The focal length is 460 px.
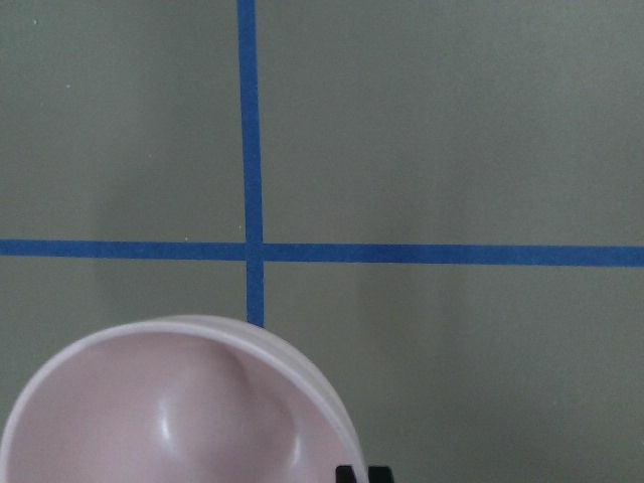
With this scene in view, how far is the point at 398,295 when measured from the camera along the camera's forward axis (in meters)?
0.243

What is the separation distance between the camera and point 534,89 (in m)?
0.225

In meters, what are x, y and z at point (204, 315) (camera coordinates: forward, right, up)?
(0.261, -0.066, -0.042)

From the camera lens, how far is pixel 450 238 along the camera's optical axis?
0.237 m

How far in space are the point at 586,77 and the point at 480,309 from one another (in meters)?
0.123

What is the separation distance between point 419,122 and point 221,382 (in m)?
0.157

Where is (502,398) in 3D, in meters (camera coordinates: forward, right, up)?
(0.239, 0.093, -0.082)

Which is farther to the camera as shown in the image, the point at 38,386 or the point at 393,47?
the point at 393,47

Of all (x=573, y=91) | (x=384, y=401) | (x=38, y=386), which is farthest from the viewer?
(x=384, y=401)

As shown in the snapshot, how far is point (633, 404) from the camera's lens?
0.749 feet

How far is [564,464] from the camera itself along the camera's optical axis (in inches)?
9.29

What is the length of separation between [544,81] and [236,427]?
216mm

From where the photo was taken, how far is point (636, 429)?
229mm

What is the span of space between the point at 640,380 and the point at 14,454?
0.277 meters

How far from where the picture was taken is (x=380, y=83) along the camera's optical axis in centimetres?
23.7

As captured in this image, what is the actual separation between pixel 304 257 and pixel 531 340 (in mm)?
124

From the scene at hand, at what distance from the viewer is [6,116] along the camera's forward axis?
10.82 inches

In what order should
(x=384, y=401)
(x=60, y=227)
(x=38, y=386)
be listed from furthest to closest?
(x=60, y=227) > (x=384, y=401) > (x=38, y=386)

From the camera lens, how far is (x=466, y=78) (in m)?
0.230

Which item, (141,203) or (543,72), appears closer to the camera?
(543,72)

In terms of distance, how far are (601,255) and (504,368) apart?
0.241 ft

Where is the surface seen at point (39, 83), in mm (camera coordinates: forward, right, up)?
(270, -165, 92)
